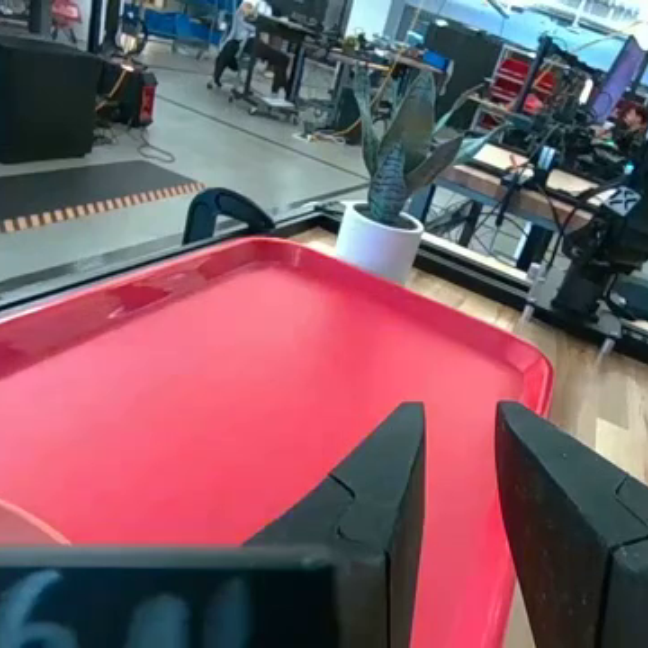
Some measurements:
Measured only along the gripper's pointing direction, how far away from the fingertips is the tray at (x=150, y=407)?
Still 237 mm.
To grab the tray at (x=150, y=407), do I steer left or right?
Left, that's it.
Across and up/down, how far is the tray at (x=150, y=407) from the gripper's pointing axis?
Move 180 mm left and 120 mm down.
